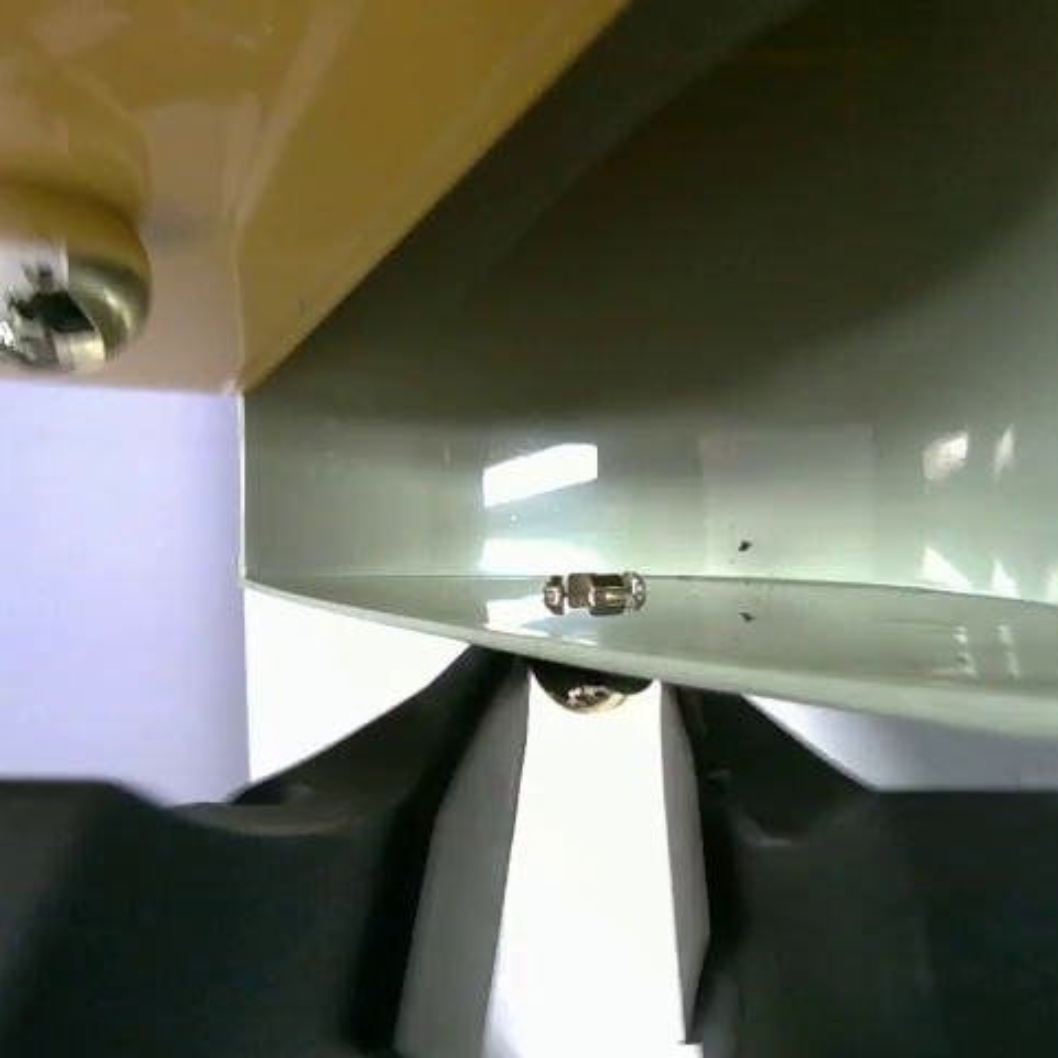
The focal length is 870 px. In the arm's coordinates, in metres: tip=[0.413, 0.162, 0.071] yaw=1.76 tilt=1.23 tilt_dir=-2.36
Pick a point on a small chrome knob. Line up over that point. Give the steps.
Small chrome knob: at (38, 274)
Where the gripper would land: (833, 624)
Offset right in the image ≈ 0.016 m, ignoring height (the point only appears left of the landing spot because of the viewpoint)
Offset up in the image ≈ 0.045 m
Image right, in the arm's axes = (cos(yaw), sin(yaw)) = (cos(1.76), sin(1.76)) = (-0.188, 0.982)
Image up, in the arm's axes = (-sin(yaw), cos(yaw)) = (-0.982, -0.188)
Move = offset right × image right + offset up × image up = 0.016 × (-0.188, 0.982) + 0.045 × (-0.982, -0.188) = (-0.047, 0.007) m
Target = tip + move = (0.413, 0.162) + (-0.047, 0.007) = (0.366, 0.169) m
Distance to move = √((-0.047)² + 0.007²) = 0.048 m
Already lined up (within 0.02 m)? 0.048 ≥ 0.02, so no
